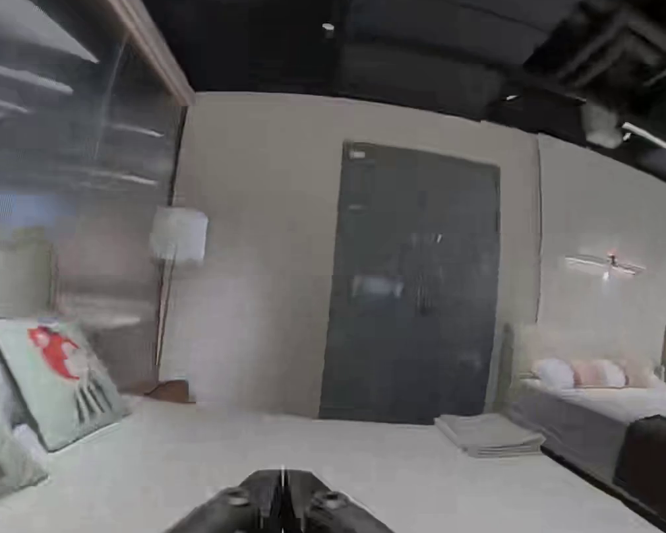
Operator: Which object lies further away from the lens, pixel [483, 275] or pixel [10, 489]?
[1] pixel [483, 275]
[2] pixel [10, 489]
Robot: [1]
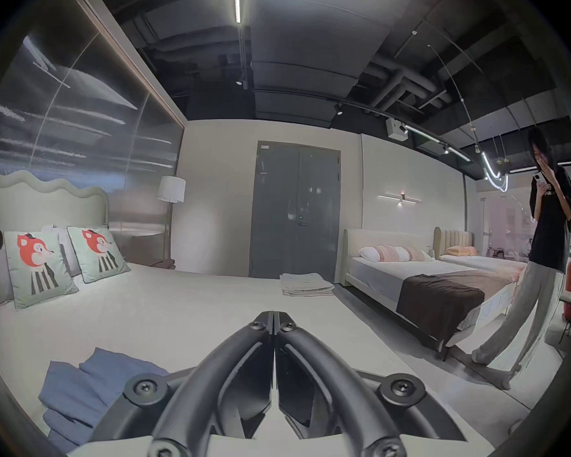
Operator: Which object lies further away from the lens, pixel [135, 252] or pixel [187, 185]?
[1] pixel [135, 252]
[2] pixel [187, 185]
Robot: [2]
